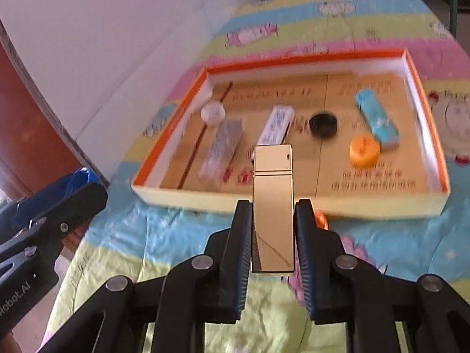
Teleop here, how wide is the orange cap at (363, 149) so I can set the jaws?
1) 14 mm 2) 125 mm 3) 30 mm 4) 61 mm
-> 3
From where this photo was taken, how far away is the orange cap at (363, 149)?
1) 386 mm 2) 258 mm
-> 2
